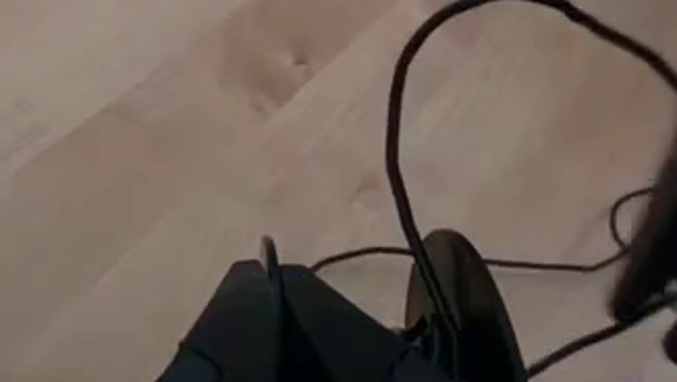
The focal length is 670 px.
the puck near (466,326) camera depth	139 millimetres
Euclidean the puck near (466,326)–the spot at (32,364)	116 millimetres
depth of the spot at (32,364)	175 millimetres
sensor-to-spot at (109,25) distance	248 millimetres
viewer distance to the spot at (1,71)	216 millimetres
viewer distance to the spot at (100,30)	246 millimetres
the spot at (314,92) distance to camera	281 millimetres
closer: the spot at (94,113) or the spot at (368,162)	The spot at (94,113)
